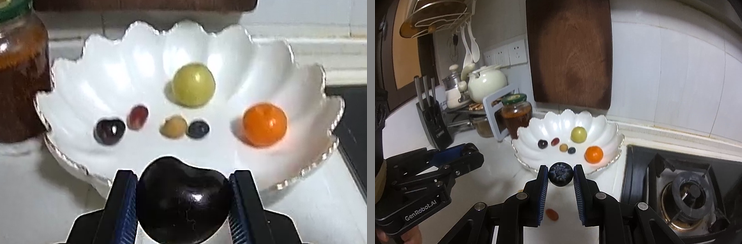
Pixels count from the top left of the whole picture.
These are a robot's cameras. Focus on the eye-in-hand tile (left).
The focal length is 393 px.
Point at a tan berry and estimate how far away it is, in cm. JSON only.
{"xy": [173, 127], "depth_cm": 38.7}
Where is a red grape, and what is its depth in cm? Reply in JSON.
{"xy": [138, 116], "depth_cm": 40.1}
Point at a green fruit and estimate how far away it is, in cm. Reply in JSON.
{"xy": [193, 83], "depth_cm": 42.1}
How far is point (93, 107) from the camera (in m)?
0.407
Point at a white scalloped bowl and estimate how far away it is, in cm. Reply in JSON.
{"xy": [85, 75], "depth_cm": 41.4}
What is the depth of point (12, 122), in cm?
36.7
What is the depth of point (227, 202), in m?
0.113
